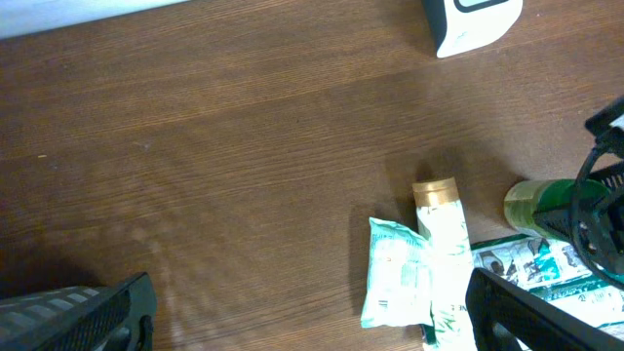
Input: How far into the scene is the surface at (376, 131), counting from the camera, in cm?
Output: 40.1 cm, roughly.
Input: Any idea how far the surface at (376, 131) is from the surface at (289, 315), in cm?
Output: The distance is about 25.2 cm.
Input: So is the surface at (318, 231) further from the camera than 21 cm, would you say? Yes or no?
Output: yes
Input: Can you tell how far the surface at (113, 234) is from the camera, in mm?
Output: Approximately 385 mm.
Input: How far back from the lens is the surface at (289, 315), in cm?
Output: Around 38.5 cm.
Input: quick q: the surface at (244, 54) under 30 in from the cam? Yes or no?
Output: yes
